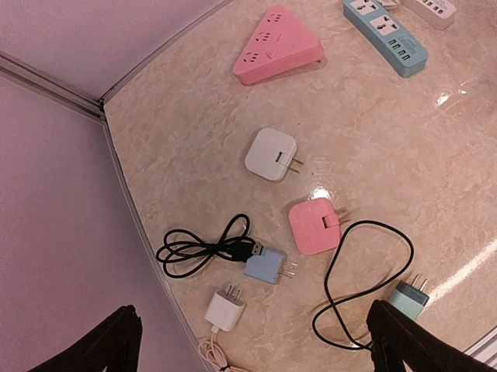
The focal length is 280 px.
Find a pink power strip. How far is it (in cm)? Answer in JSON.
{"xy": [282, 46], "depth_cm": 35.3}
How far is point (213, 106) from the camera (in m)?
0.420
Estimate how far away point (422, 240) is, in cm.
29.0
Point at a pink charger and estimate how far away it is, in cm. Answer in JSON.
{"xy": [314, 222], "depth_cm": 32.7}
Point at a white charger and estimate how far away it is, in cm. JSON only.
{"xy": [272, 153], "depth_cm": 36.0}
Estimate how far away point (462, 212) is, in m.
0.277
